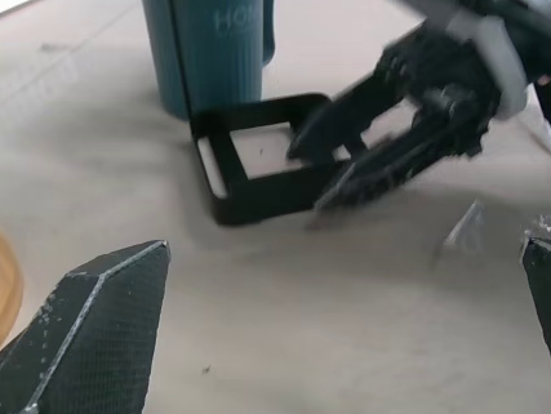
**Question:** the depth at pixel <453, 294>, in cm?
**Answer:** Around 23.2 cm.

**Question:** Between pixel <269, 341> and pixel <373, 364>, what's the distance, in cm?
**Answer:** 4.4 cm or so.

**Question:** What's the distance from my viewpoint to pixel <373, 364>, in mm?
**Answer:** I'd say 204 mm.

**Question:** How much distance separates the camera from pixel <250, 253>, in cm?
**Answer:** Depth: 25.5 cm.

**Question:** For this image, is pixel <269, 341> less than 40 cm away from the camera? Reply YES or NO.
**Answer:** YES

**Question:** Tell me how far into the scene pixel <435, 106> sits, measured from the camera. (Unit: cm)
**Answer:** Pixel <435, 106> sits about 24.0 cm away.

